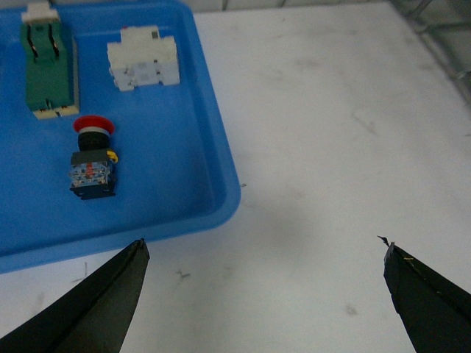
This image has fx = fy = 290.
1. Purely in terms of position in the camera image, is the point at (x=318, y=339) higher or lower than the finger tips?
The point at (x=318, y=339) is lower in the camera image.
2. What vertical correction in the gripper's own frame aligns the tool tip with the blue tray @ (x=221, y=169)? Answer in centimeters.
The gripper's vertical error to the blue tray @ (x=221, y=169), expressed in its own frame, is 6.1 cm down.
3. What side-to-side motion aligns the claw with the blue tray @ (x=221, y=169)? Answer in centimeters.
Roughly 2.2 cm to the left.
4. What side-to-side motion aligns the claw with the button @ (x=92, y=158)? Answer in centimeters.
Roughly 14.0 cm to the left.
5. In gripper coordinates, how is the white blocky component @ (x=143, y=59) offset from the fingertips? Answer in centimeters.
Move the gripper 11.0 cm to the left, 2.5 cm up and 27.0 cm forward.
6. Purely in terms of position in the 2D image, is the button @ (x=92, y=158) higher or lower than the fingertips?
The button @ (x=92, y=158) is higher in the 2D image.
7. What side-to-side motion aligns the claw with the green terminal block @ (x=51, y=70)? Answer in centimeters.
Roughly 20.7 cm to the left.
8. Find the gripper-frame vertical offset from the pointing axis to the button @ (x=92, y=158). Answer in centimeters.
The gripper's vertical error to the button @ (x=92, y=158), expressed in its own frame, is 4.7 cm down.
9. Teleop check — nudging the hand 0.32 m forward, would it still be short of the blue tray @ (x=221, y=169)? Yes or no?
no
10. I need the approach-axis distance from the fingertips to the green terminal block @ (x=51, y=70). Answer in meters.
It's 0.255 m.
